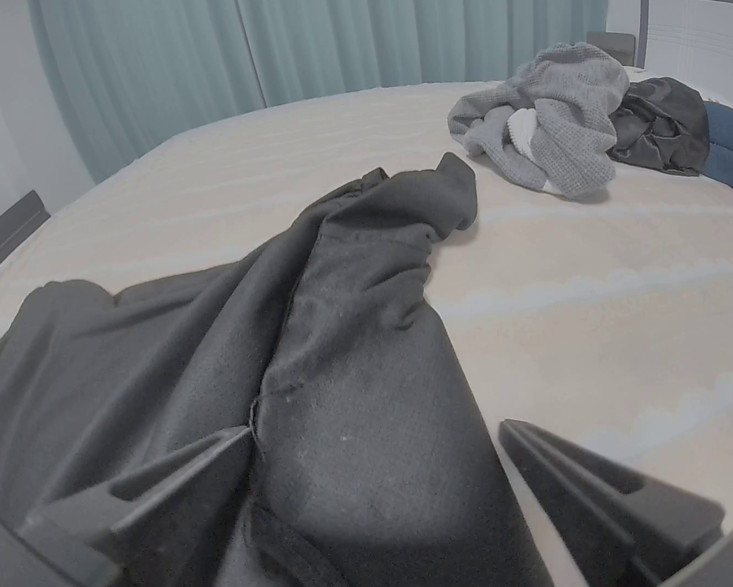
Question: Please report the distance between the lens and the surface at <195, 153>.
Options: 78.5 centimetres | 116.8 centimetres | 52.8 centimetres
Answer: 52.8 centimetres

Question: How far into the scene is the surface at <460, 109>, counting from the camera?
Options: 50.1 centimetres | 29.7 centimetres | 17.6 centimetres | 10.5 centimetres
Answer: 29.7 centimetres

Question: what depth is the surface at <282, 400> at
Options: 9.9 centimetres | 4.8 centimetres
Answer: 9.9 centimetres

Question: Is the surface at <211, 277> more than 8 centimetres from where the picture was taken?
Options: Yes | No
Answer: Yes

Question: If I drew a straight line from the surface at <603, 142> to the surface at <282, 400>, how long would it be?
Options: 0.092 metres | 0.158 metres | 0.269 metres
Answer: 0.269 metres

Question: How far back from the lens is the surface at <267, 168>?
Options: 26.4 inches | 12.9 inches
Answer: 12.9 inches

